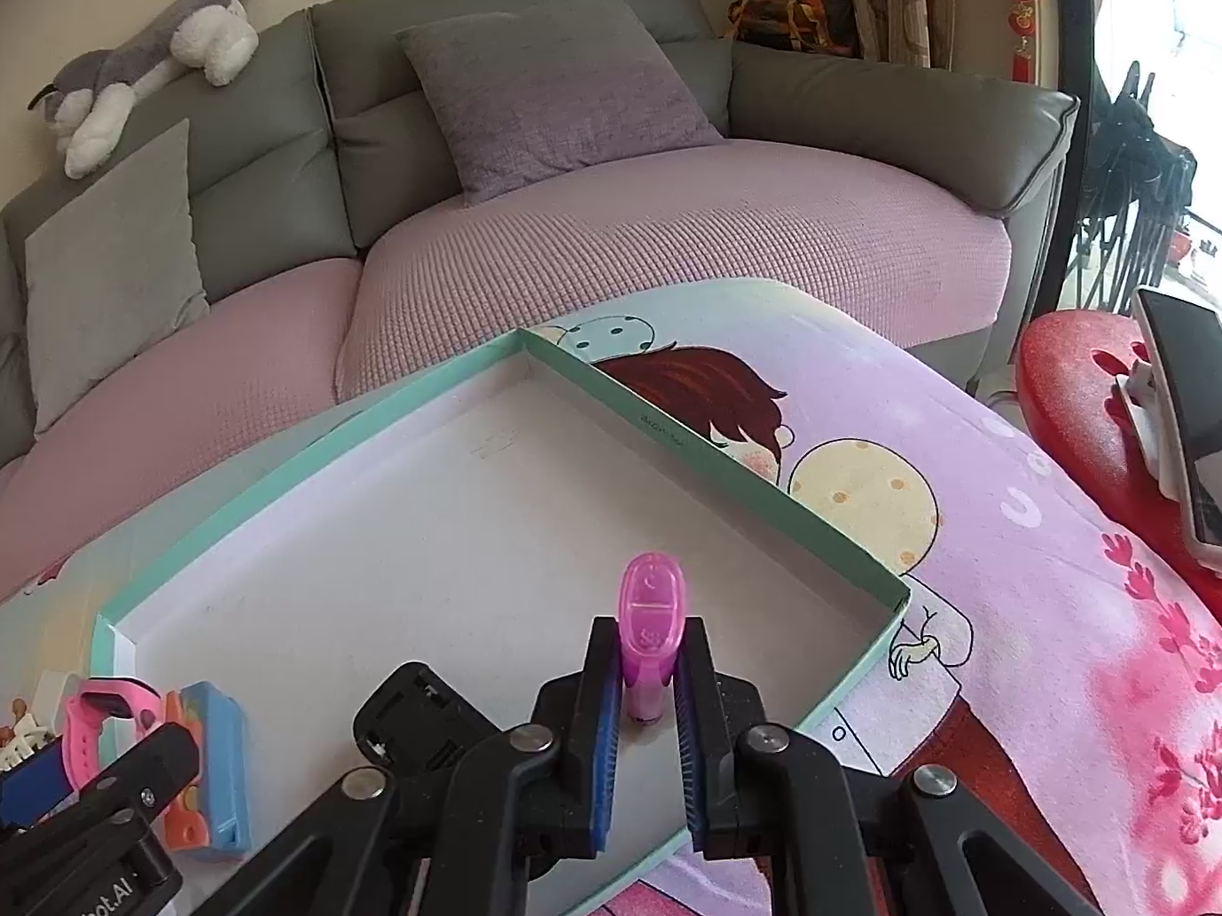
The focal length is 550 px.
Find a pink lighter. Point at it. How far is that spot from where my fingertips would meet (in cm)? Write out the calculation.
Where the fingertips would meet: pixel (644, 641), depth: about 12.9 cm
Pink lighter: pixel (653, 583), depth: about 10.2 cm
Forward = object depth - fingertip depth = 10.2 - 12.9 = -2.7 cm
Right of the fingertips: about 0.1 cm
Down from the fingertips: about -1.9 cm
Distance = sqrt(forward^2 + right^2 + down^2) = sqrt((-2.7)^2 + 0.1^2 + (-1.9)^2) = 3.3 cm
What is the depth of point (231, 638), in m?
0.191
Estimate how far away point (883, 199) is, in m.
0.512
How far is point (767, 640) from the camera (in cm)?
16.8
